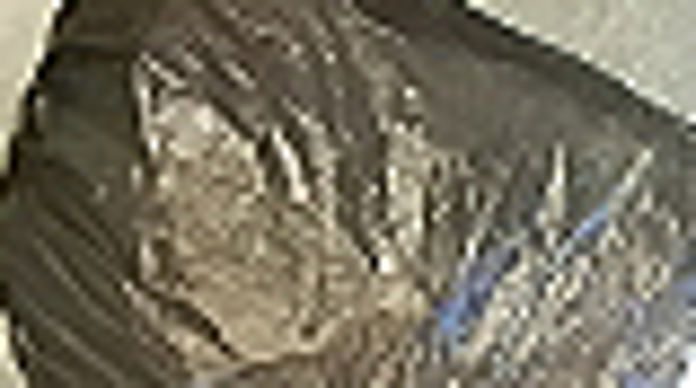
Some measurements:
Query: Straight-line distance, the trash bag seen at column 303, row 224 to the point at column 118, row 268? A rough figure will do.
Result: 7 cm
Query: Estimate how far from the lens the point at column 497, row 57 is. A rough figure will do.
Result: 38 cm
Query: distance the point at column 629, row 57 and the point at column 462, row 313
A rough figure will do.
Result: 34 cm
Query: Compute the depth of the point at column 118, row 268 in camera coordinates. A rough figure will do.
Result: 33 cm
